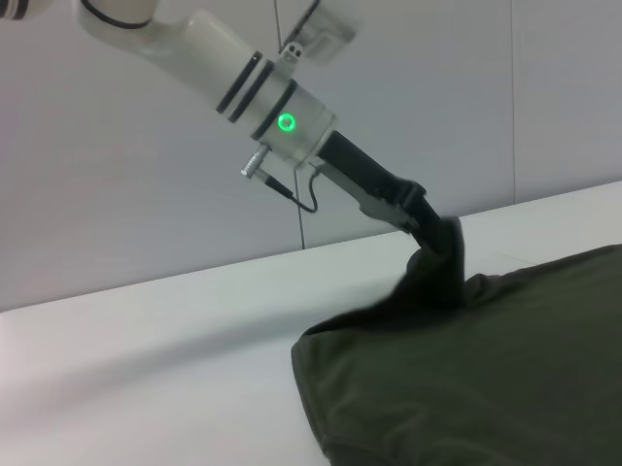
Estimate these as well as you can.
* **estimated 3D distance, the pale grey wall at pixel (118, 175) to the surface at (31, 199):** 102 mm.
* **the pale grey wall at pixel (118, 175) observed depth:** 738 mm.
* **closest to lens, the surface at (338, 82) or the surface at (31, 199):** The surface at (31, 199).
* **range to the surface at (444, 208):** 945 mm.
